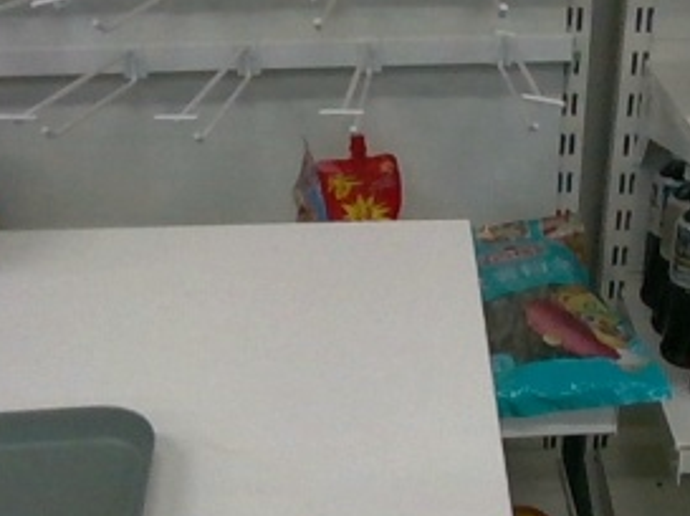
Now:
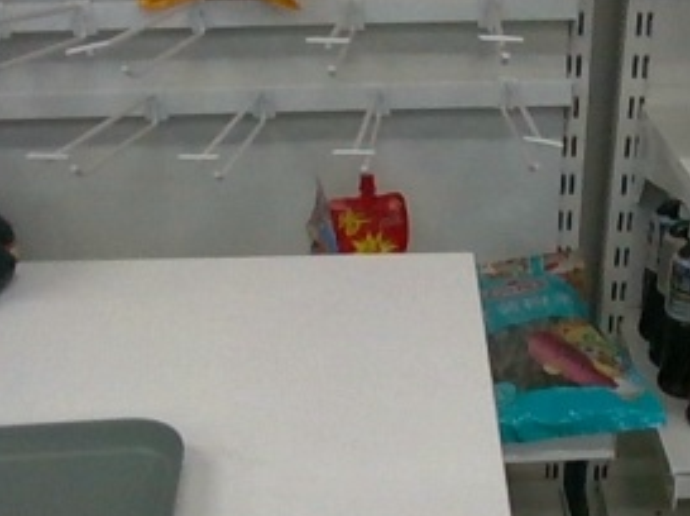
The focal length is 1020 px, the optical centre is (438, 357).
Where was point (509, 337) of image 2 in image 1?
[506, 306]
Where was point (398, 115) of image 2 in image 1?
[389, 71]
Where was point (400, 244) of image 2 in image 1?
[393, 207]
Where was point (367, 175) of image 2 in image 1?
[357, 136]
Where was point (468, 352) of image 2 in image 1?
[465, 329]
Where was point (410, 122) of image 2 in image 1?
[402, 79]
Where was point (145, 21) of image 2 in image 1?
out of view
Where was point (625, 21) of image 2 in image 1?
out of view
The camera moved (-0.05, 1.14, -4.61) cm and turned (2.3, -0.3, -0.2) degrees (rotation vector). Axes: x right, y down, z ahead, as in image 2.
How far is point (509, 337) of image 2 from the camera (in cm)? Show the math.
Match in image 1: (506, 306)
Lens distortion: small
Without the rotation = (506, 306) rotated by (-2.3, 0.3, 0.2) degrees = (511, 347)
Disparity in y = 347 - 337 = 10 px
Pixels from centre = 347 - 357 = -10 px
Depth = (focal length * move down - pixels from centre * move ahead) / disparity = (1020 * 1.14 - (-10) * (-4.61)) / 10 = (1162.8 - 46.1) / 10 = 1116.7 / 10 = 111.7 cm
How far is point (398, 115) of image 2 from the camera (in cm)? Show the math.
Match in image 1: (389, 71)
Lens distortion: small
Without the rotation = (389, 71) rotated by (-2.3, 0.3, 0.2) degrees = (396, 115)
Disparity in x = 396 - 398 = -2 px, too small to triangulate
Depth by eye ≈ 119.5 cm
